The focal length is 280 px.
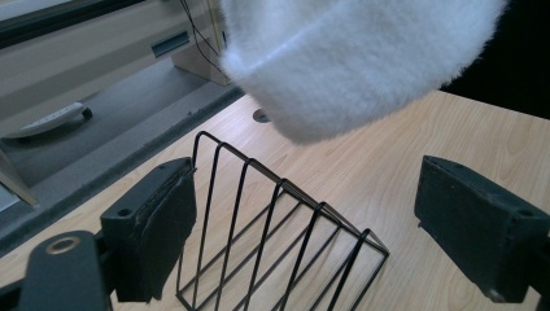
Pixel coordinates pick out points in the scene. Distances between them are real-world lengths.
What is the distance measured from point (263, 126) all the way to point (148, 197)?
453mm

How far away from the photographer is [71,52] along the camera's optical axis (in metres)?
1.111

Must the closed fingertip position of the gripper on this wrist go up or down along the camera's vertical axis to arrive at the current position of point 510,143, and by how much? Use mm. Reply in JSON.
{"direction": "up", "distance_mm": 27}

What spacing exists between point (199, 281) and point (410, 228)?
0.866 ft

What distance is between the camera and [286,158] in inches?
18.01

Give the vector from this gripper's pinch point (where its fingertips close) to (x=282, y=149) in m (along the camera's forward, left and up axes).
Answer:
(0.360, -0.002, 0.018)

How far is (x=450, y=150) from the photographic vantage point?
43.6 centimetres

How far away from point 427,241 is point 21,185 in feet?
5.114

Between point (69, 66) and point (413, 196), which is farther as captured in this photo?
point (69, 66)

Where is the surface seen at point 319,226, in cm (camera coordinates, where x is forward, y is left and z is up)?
(36.4, -5.7, -9.1)

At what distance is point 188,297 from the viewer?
315 millimetres

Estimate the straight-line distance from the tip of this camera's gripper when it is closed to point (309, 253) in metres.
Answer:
0.253

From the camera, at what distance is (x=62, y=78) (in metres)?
1.122

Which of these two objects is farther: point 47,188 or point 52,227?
point 47,188

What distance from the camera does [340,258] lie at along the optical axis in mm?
331

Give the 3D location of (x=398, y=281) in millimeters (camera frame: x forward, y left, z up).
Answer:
(306, -135, -138)

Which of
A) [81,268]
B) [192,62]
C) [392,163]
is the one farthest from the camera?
[192,62]

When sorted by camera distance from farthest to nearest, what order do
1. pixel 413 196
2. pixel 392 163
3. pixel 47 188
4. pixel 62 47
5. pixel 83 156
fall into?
pixel 83 156, pixel 47 188, pixel 62 47, pixel 392 163, pixel 413 196

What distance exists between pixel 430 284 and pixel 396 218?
3.33 inches

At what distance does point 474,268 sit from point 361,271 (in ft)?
0.879

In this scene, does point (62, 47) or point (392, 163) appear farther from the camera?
point (62, 47)

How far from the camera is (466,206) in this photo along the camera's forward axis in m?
0.076

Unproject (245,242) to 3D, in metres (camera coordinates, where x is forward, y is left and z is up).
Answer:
(0.358, 0.038, -0.111)

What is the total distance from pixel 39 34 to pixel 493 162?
1.080m

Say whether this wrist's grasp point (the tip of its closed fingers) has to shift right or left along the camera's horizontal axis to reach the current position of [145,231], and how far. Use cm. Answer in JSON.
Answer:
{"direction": "left", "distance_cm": 4.1}

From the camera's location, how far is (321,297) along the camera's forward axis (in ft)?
0.990

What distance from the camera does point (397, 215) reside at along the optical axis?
363 millimetres
